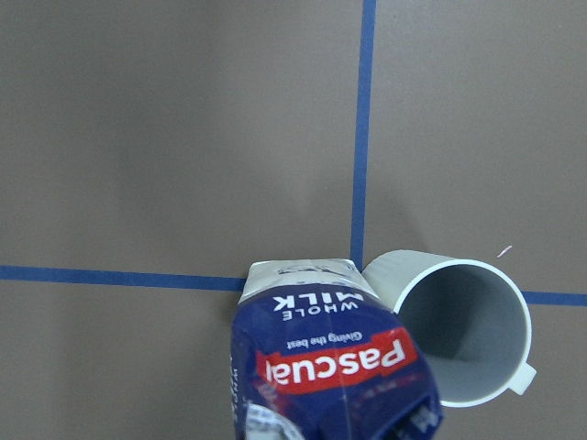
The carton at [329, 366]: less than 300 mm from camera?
yes

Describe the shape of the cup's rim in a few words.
round, like a circle

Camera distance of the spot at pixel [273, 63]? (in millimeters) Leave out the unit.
320

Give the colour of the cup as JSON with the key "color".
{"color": "white"}

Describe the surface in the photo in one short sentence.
It is a plain grey surface marked with straight blue lines.

